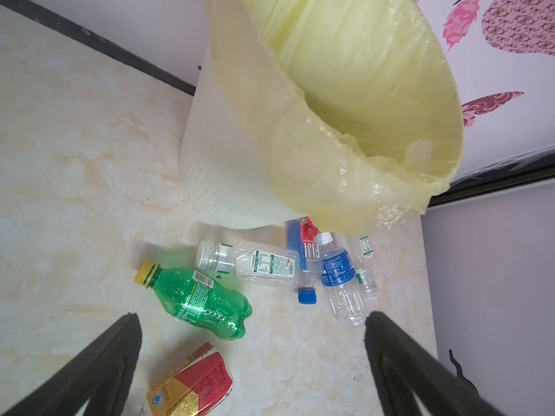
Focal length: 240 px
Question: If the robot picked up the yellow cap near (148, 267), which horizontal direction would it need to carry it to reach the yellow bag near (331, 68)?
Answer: right

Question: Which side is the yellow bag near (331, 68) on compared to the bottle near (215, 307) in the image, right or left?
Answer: right

